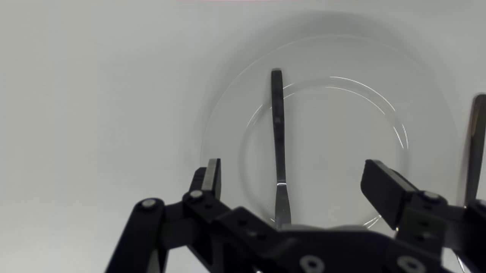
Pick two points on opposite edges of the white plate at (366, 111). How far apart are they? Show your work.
Physical size ~ 21.1 cm
Edge pixels: (282, 45), (366, 224)
Size in the image = sqrt((366 - 282)**2 + (224 - 45)**2) = 198 px
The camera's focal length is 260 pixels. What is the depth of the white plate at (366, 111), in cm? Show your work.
Depth = focal length * physical size / size in the image = 260 * 21.1 / 198 = 27.7 cm
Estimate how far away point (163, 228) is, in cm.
10.1
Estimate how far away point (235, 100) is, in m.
0.264
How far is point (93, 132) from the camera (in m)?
0.296
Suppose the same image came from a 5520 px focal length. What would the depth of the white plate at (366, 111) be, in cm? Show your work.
Depth = focal length * physical size / size in the image = 5520 * 21.1 / 198 = 588.2 cm
